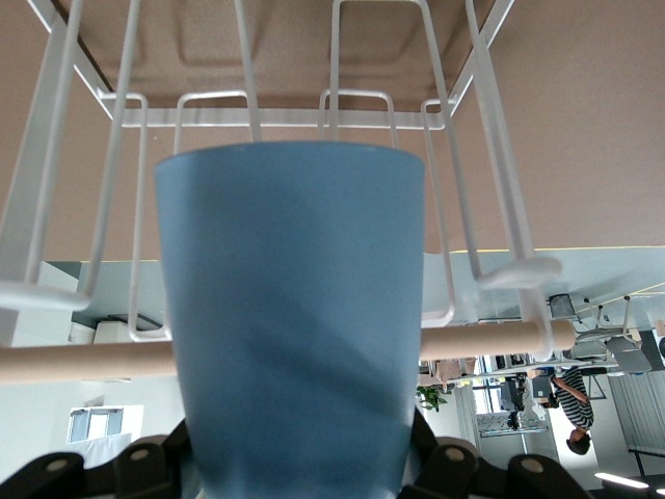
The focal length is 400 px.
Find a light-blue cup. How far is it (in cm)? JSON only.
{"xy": [292, 239], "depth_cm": 8.7}
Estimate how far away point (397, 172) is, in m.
0.09
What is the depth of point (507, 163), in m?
0.16
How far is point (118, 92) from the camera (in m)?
0.19
